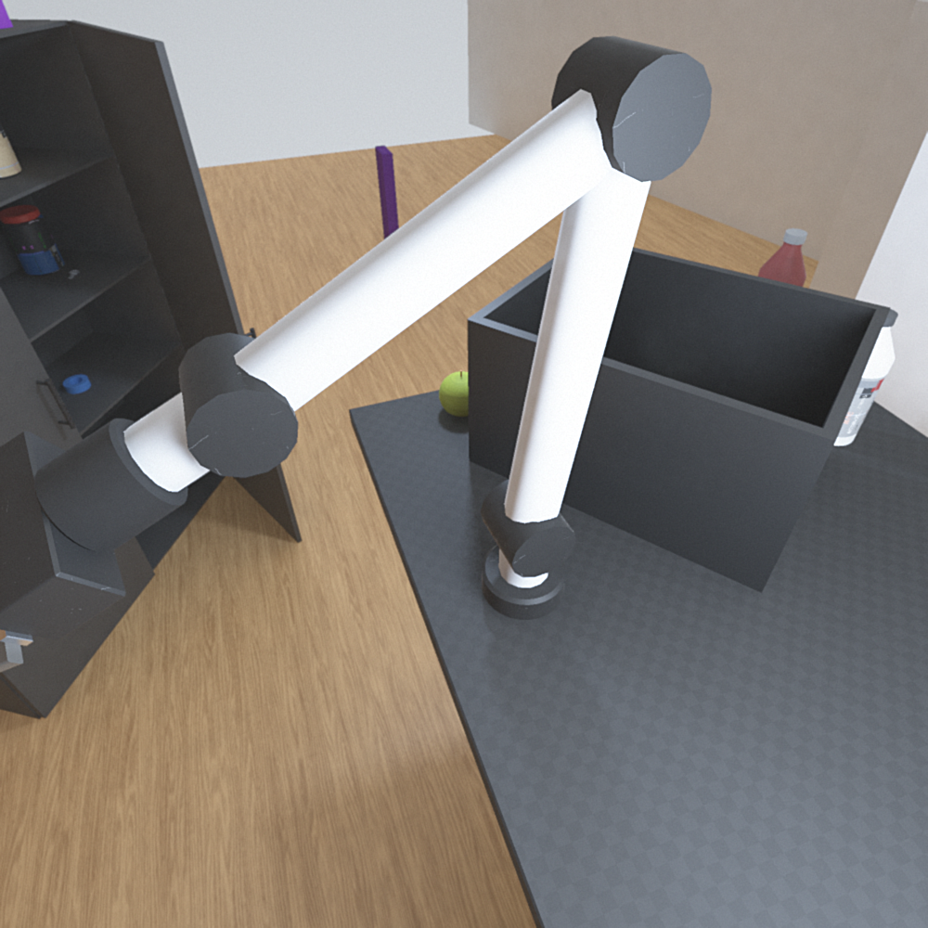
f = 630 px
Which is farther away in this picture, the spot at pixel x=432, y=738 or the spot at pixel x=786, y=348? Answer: spot at pixel x=432, y=738
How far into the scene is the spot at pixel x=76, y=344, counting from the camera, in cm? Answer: 169.8
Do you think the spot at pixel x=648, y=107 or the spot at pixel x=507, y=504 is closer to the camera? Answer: spot at pixel x=648, y=107
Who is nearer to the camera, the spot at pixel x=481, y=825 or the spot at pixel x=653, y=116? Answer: spot at pixel x=653, y=116
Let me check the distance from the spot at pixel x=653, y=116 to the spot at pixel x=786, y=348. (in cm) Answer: 54.3
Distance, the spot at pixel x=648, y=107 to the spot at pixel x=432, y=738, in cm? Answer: 129.3
